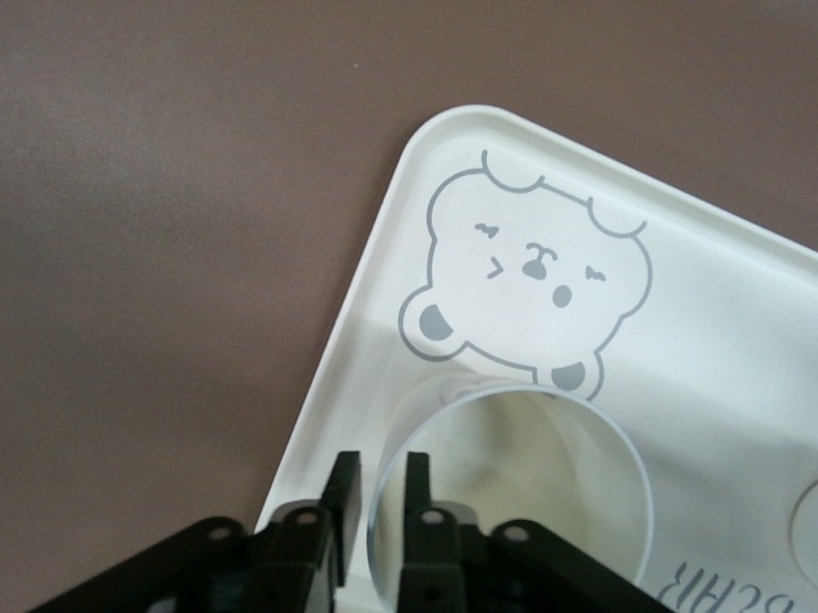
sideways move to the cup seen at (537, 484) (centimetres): right by 6
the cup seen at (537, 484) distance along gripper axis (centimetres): 3
